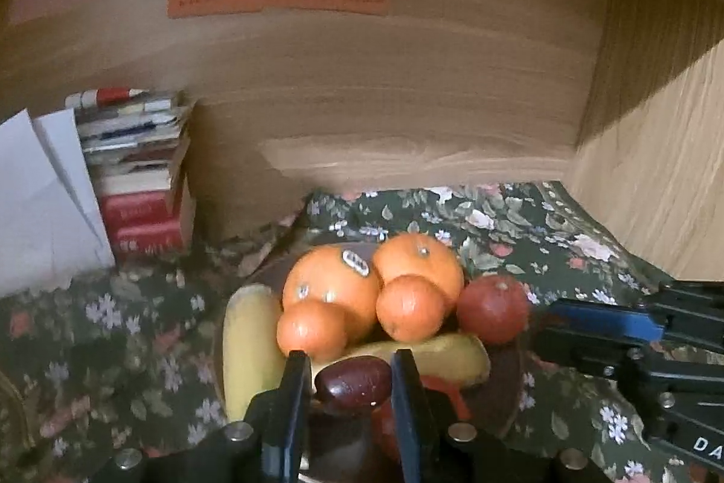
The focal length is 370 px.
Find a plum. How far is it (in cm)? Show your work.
Position in the image: (352, 383)
Opposite edges: (352, 357), (352, 410)
Size in pixels = 410 - 357 = 53 px
Real size ≈ 1.7 cm
Depth = focal length × real size / size in pixels = 370 × 1.7 / 53 = 11.9 cm
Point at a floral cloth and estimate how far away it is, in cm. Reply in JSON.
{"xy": [123, 355], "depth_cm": 21.2}
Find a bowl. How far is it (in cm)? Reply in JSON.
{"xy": [509, 391], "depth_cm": 20.2}
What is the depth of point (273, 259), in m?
0.320
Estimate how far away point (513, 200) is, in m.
0.434
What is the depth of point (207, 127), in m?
0.329
